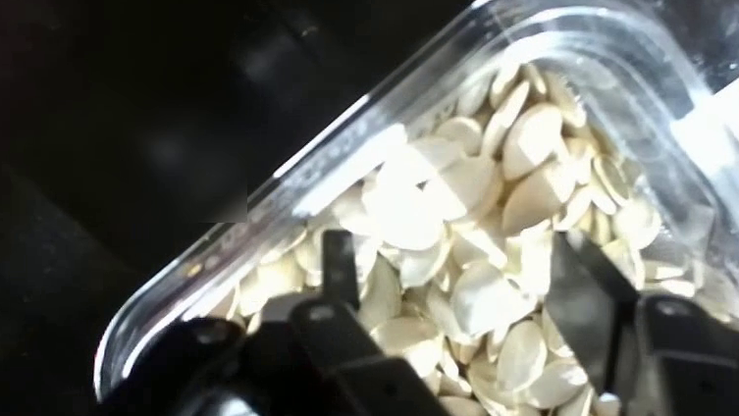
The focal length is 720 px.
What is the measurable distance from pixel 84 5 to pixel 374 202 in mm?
91

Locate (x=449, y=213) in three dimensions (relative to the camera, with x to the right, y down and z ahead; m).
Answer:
(0.018, 0.001, 0.166)

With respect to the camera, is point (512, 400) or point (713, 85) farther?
point (713, 85)

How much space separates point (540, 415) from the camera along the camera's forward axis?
7.66 inches

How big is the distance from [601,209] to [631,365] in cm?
5.2

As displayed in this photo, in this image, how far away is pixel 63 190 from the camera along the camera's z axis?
0.196m

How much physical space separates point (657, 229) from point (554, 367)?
4.4 cm

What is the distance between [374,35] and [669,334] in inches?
4.40

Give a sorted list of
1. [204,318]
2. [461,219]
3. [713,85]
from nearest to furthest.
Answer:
1. [204,318]
2. [461,219]
3. [713,85]

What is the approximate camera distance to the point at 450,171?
16.2 cm

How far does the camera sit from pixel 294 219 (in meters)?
0.141

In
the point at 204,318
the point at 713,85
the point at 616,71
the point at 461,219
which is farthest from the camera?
the point at 713,85

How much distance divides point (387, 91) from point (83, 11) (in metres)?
0.092

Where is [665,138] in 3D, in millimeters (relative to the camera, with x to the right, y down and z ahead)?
(63, -15, 156)

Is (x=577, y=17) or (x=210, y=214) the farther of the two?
(x=210, y=214)

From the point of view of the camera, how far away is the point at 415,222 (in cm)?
16.5

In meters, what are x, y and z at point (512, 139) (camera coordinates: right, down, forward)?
(0.032, -0.015, 0.164)

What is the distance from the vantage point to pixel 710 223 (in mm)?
169

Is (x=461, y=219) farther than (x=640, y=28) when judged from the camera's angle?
Yes

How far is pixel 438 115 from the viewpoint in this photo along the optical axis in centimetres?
15.9

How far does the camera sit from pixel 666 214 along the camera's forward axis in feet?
0.574

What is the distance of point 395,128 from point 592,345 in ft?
0.193

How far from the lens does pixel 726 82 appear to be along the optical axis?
8.51 inches
